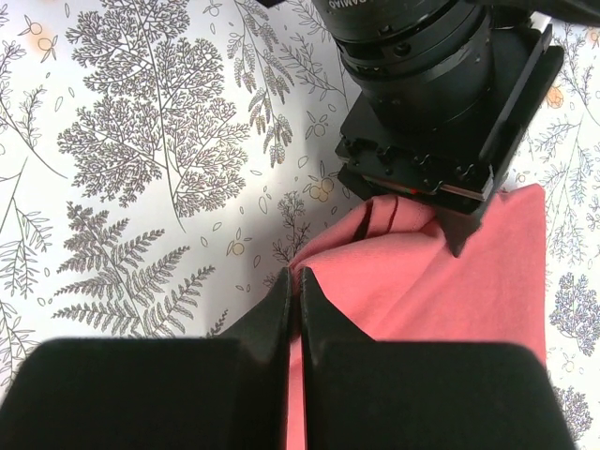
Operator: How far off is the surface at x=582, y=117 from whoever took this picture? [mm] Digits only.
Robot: 303
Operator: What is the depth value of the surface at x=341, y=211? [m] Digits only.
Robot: 0.250
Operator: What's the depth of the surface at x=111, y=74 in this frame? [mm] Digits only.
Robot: 212
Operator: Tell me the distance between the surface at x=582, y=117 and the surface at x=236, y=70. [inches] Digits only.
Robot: 11.2
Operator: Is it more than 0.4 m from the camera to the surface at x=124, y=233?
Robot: no
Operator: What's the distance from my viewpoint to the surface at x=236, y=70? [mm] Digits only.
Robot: 230
